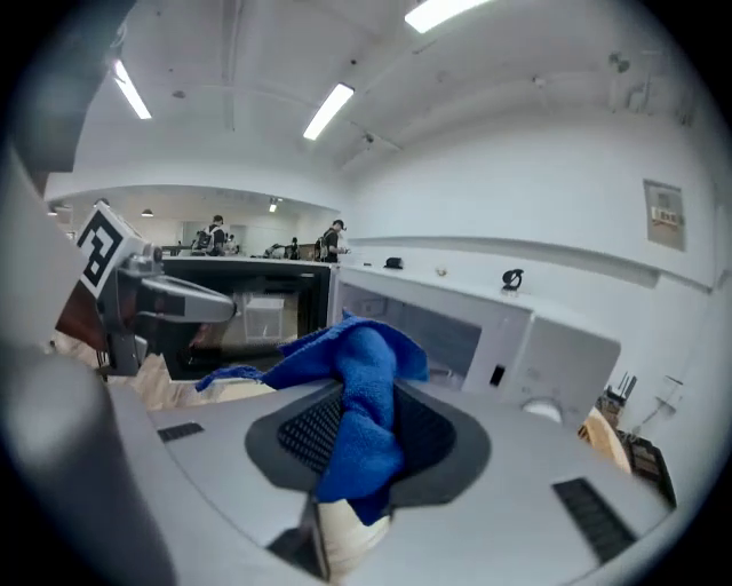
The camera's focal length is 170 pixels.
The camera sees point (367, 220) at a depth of 326.7 centimeters.
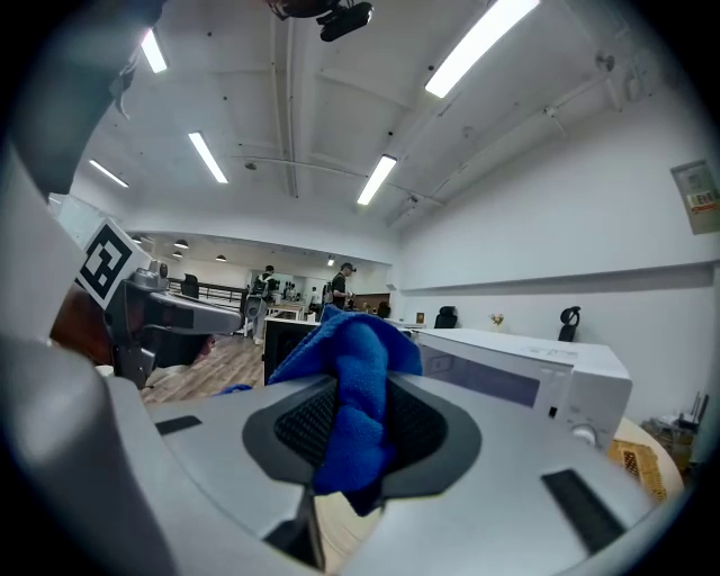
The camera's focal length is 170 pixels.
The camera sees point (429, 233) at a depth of 320.0 centimeters.
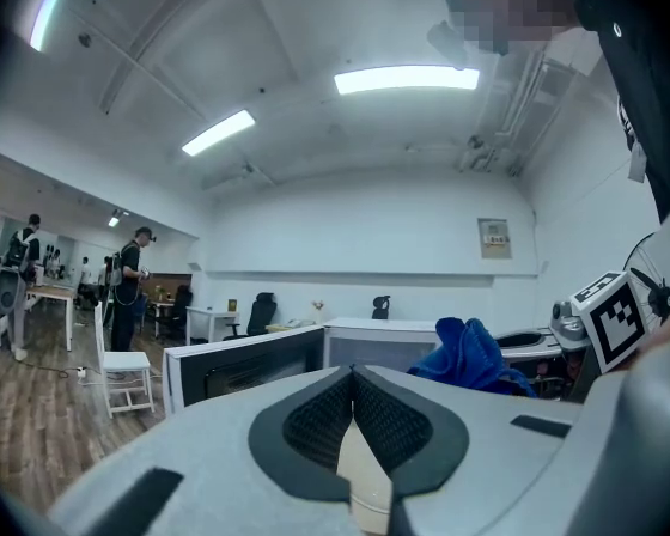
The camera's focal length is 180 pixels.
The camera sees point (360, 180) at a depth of 254.6 centimeters.
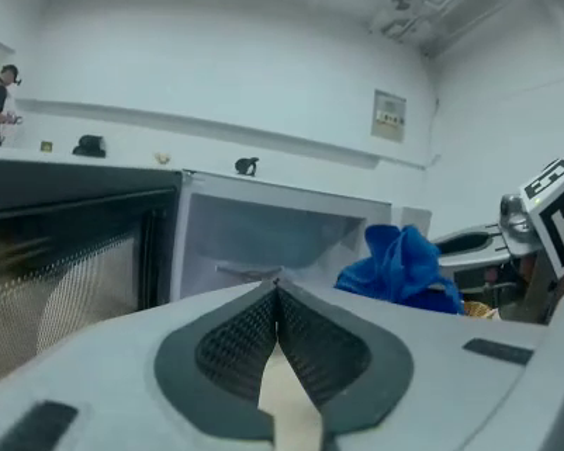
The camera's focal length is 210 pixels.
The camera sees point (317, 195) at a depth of 30.6 centimeters.
